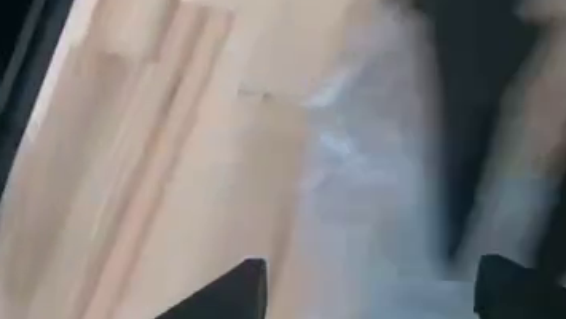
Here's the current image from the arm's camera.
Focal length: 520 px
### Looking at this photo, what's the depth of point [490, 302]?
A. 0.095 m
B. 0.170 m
A. 0.095 m

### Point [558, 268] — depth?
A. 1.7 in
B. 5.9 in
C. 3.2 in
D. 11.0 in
B. 5.9 in

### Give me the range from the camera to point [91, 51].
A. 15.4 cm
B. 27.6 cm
B. 27.6 cm

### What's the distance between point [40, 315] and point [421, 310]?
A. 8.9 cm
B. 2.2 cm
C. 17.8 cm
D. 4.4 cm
C. 17.8 cm

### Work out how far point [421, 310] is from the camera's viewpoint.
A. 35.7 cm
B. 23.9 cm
B. 23.9 cm

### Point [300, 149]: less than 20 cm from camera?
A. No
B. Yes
A. No

